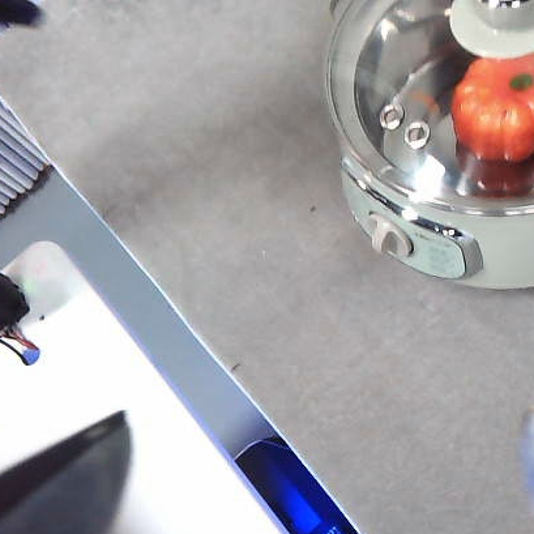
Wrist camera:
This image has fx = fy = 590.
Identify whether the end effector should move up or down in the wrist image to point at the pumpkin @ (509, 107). To aim directly at the pumpkin @ (509, 107), the end effector must shift, in its own camera frame, up.
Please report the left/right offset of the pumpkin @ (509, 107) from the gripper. In the left-right direction, the pumpkin @ (509, 107) is displaced from the claw by 123 millimeters to the right.
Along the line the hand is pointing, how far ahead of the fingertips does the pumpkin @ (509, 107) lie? Projected onto the approach axis, the distance from the fingertips to the pumpkin @ (509, 107) comes to 305 millimeters.
